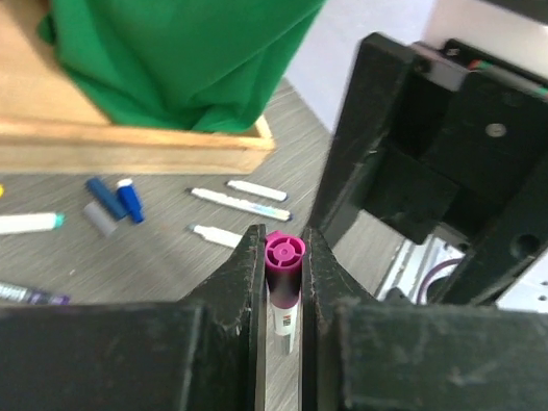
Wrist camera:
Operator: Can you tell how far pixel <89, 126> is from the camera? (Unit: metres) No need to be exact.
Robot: ~0.32 m
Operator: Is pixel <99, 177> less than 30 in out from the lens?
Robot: yes
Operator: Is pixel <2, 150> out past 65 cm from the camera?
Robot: no
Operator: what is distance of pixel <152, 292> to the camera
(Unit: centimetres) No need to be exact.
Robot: ~34 cm
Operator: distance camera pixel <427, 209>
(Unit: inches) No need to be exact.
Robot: ~8 in
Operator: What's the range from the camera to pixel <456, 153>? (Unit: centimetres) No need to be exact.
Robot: ~16 cm
